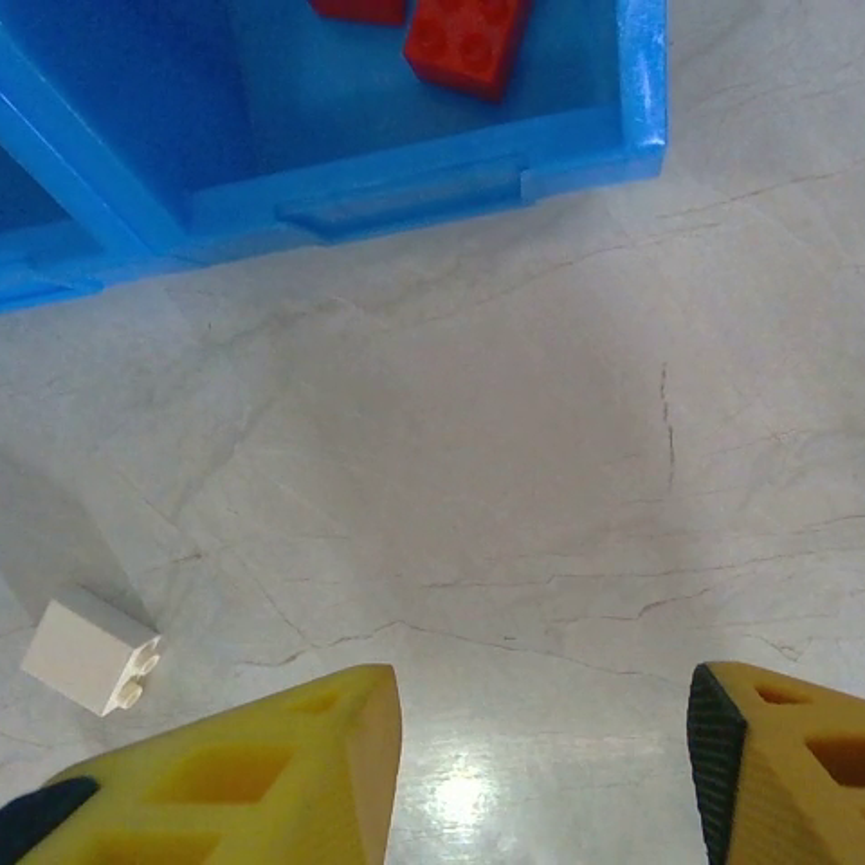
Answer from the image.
If the aim is to nudge the red lego at x=464, y=44 so it ends up further from the small white brick at x=92, y=653, should the gripper contact the red lego at x=464, y=44 on its left or right side from the camera's perspective? -> left
Reading the image from right to left, which do you come to first, the red lego at x=464, y=44 or the small white brick at x=92, y=653? -> the red lego
Measuring distance in pixels from the image's bottom edge, which of the small white brick at x=92, y=653 or the red lego at x=464, y=44 is farther? -> the red lego
